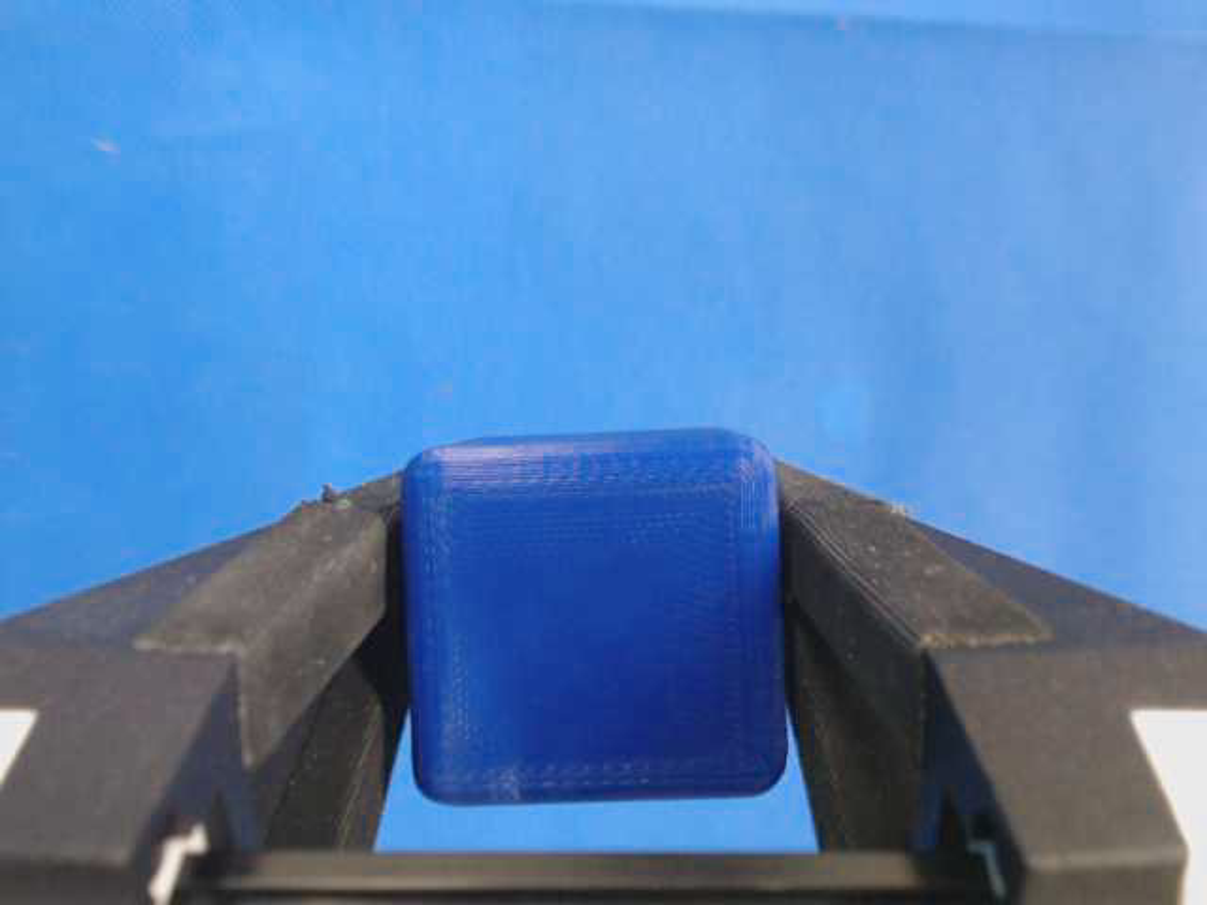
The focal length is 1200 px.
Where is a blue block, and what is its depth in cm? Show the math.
Position in the image: (596, 632)
Edges: (408, 623), (779, 610)
Size in the image = √((779 - 408)² + (623 - 610)²) = 371 px
Physical size ≈ 3.9 cm
Distance from the camera = focal length × physical size / size in the image = 1200 × 3.9 / 371 = 12.6 cm
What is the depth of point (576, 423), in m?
0.273
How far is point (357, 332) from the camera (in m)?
0.271
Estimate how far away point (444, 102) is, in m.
0.269
